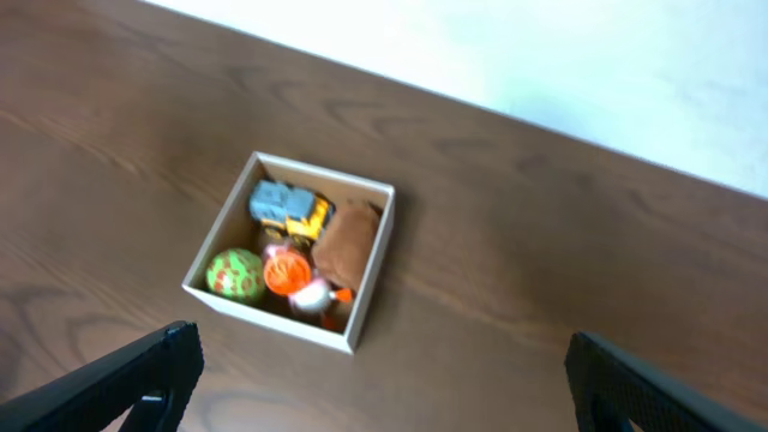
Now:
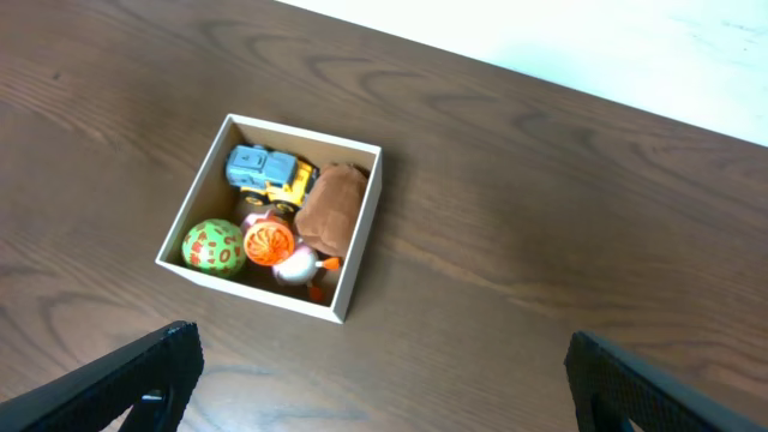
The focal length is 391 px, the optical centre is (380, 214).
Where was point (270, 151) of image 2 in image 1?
[290, 187]
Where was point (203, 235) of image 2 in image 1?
[227, 264]
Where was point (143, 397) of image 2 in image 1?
on the gripper
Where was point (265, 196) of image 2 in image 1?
[284, 228]
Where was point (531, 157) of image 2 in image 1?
[534, 200]
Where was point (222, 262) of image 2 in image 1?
[243, 289]
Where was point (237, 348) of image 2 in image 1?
[250, 374]
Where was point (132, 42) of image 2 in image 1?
[168, 84]
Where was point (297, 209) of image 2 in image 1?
[313, 242]
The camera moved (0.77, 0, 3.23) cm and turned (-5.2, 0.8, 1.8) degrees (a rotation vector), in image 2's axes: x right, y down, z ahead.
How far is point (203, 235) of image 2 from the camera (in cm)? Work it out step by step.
In image 1: (227, 264)
Lens distortion: small
With the camera's turn undone = (227, 264) rotated by (5.2, -0.8, -1.8) degrees = (223, 233)
Parallax in x = 223 - 203 = 20 px
Pixels from centre = 223 - 380 = -157 px
Depth = (focal length * move right - pixels from centre * move ahead) / parallax = (391 * 0.77 - (-157) * 3.23) / 20 = (301.07 - (-507.11)) / 20 = 808.18 / 20 = 40.4 cm
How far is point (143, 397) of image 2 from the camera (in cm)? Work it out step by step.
In image 1: it moves with the camera, so can't triangulate
Depth by eye ≈ 7.5 cm
